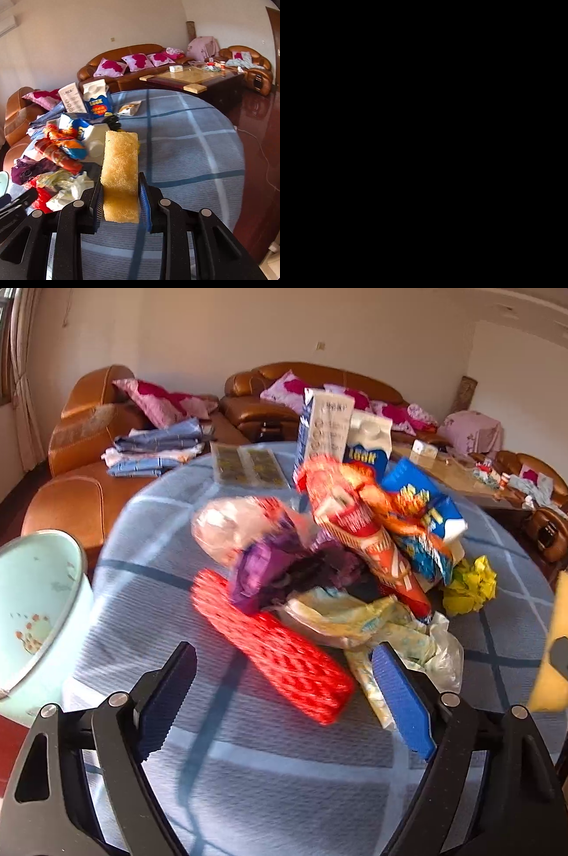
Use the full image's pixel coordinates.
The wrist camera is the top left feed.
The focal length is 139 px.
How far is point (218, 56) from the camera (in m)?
2.300
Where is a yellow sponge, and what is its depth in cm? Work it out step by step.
Position in the image: (120, 161)
Edge pixels: (100, 177), (138, 176)
Size in pixels = √((138 − 100)² + (177 − 176)²) = 38 px
Actual size ≈ 3.0 cm
Distance = focal length × actual size / size in pixels = 139 × 3.0 / 38 = 11.0 cm
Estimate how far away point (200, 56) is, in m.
2.415
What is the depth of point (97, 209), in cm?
7.8
